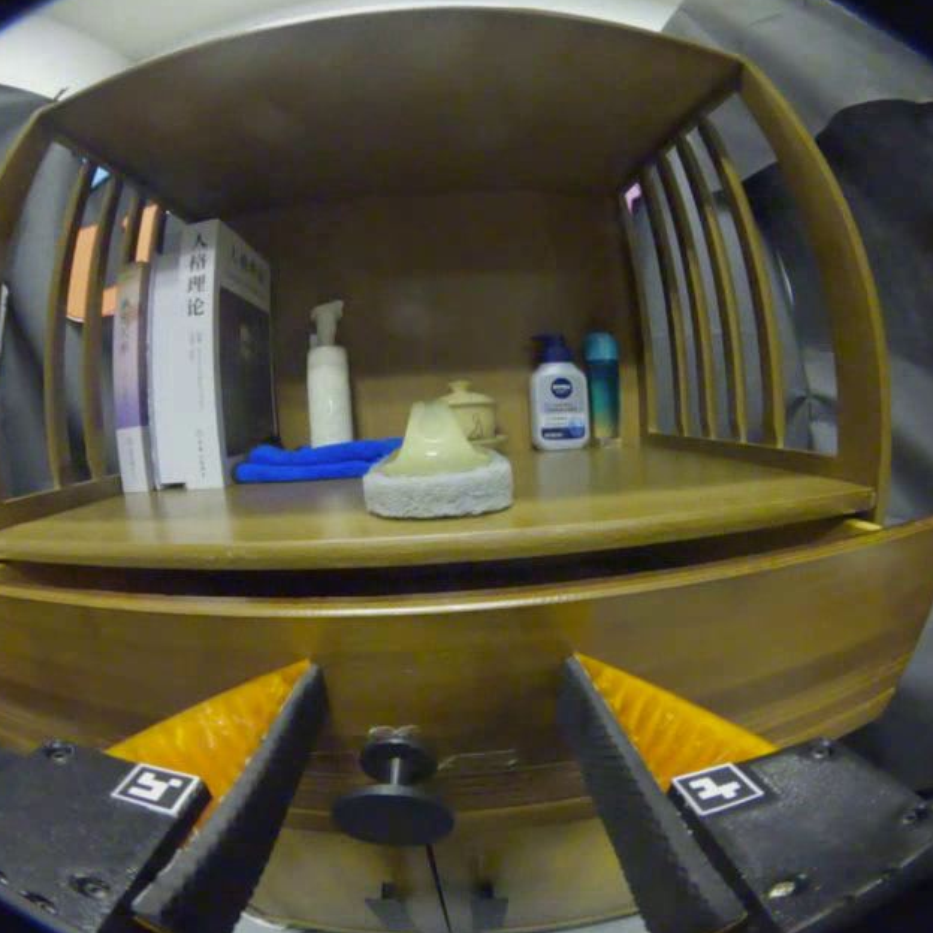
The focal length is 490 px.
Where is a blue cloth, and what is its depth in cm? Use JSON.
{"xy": [320, 462], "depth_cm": 38.6}
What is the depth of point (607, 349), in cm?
48.0
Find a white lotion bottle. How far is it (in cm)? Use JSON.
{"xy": [326, 365], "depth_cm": 47.1}
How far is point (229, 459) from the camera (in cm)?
38.4
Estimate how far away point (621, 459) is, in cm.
39.7
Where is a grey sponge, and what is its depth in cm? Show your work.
Location: (467, 492)
Edge pixels: (363, 496), (512, 479)
Size in the image = sqrt((512 - 363)^2 + (496 - 479)^2) = 150 px
Physical size ≈ 7.0 cm
Distance = focal length * physical size / size in the image = 490 * 7.0 / 150 = 22.9 cm
